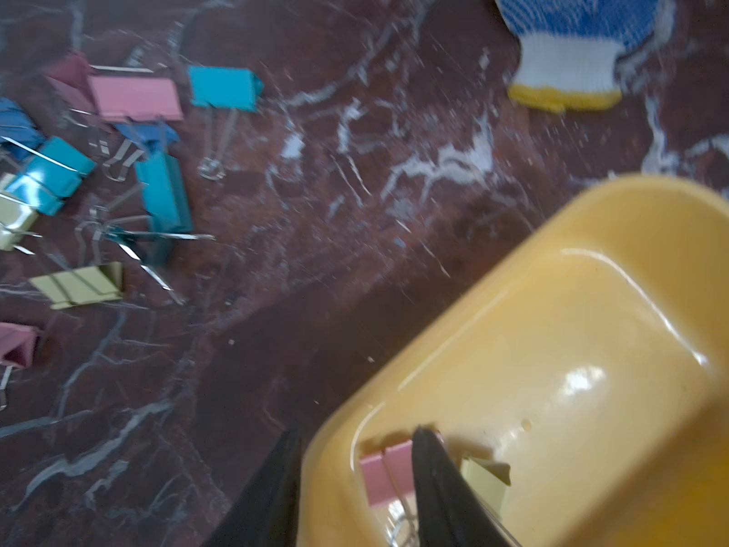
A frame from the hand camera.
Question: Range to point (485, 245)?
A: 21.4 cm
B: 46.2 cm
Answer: A: 21.4 cm

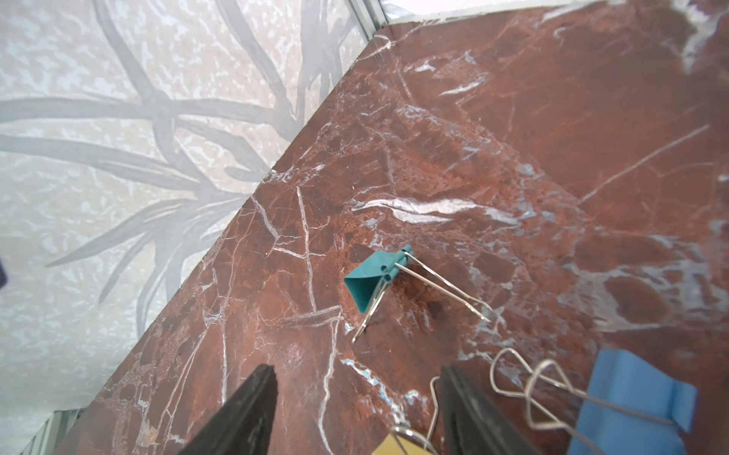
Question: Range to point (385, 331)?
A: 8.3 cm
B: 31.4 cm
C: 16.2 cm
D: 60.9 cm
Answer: C: 16.2 cm

